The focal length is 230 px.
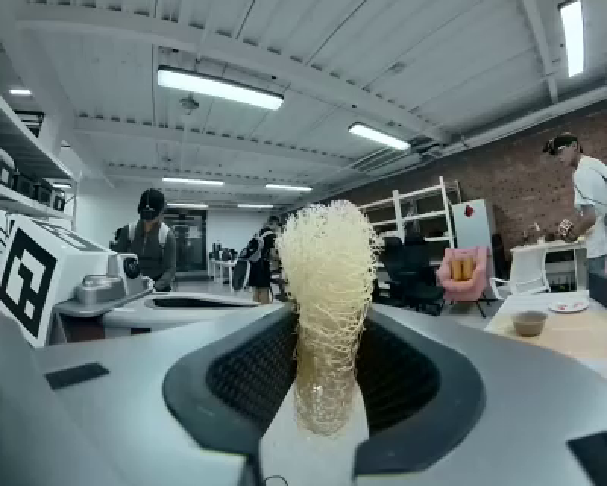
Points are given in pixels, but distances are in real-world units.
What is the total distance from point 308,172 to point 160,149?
10.343ft

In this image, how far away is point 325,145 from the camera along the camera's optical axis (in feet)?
12.722

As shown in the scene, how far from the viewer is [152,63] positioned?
1.670 metres

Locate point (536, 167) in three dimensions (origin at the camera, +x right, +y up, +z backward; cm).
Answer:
(350.4, 92.6, -231.1)

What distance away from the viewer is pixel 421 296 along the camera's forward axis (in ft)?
7.754

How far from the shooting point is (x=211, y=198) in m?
5.070

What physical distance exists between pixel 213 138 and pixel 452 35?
3550 mm

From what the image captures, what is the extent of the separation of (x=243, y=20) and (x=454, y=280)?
12.794ft

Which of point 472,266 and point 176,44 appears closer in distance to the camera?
point 176,44

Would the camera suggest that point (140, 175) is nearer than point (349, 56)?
No

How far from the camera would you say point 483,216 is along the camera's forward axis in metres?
2.778

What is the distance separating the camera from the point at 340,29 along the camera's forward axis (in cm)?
140.6

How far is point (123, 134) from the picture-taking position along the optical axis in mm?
2757

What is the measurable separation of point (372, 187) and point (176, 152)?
443.5 cm

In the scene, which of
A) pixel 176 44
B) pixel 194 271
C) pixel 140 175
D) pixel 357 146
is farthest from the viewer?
pixel 194 271

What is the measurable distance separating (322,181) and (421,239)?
261.3cm

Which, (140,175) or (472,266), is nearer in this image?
(472,266)

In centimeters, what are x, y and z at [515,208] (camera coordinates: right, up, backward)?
(329.4, 35.8, -271.4)

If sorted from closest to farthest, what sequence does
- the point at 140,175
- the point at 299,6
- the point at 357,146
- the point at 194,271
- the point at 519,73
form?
the point at 299,6, the point at 519,73, the point at 357,146, the point at 140,175, the point at 194,271

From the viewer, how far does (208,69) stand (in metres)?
1.864

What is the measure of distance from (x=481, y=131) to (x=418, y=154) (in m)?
1.213

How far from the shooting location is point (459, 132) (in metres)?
3.293

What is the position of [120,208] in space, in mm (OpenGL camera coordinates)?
(-4185, 570, -4533)
